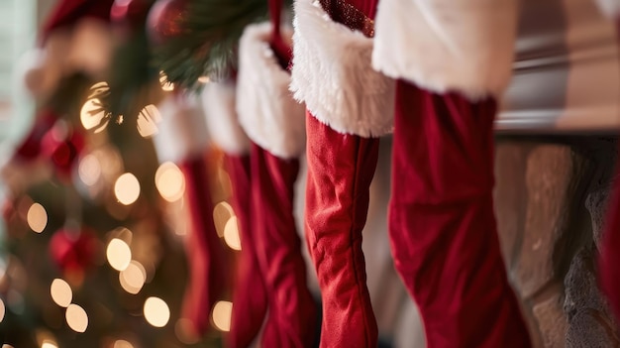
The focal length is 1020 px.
Can you measure the red ornament seen at (62, 148) to the red christmas stocking seen at (199, 201) (feet)?
It comes to 1.2 feet.
How long would the red christmas stocking seen at (199, 201) be if I held it up to a ruler (feet)?
Roughly 1.2 feet.
width check, the red ornament seen at (62, 148) vs 0.12 feet: is it wider
Answer yes or no.
Yes
